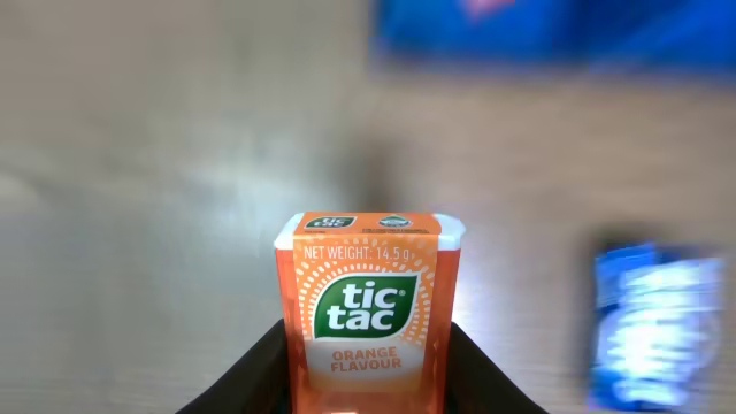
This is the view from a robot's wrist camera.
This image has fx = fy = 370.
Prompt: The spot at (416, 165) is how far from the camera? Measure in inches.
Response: It's roughly 7.9 in from the lens.

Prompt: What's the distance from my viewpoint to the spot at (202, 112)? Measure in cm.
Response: The spot at (202, 112) sits about 19.8 cm away.

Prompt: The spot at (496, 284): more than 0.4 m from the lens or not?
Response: no

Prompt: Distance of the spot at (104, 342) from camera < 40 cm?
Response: yes

